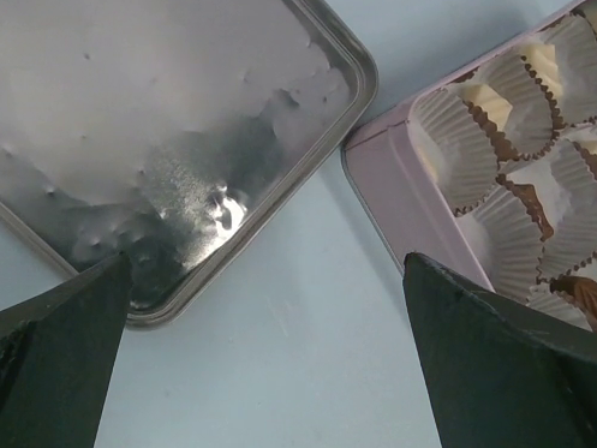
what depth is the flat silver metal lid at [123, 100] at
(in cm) 21.2 cm
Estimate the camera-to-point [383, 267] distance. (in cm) 25.3 cm
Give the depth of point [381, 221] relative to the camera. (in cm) 24.8 cm
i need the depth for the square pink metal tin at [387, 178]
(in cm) 22.4 cm
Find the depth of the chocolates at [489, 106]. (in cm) 25.7 cm
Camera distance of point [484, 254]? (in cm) 25.9 cm
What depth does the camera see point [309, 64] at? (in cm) 24.9 cm
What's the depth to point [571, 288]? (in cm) 27.4 cm
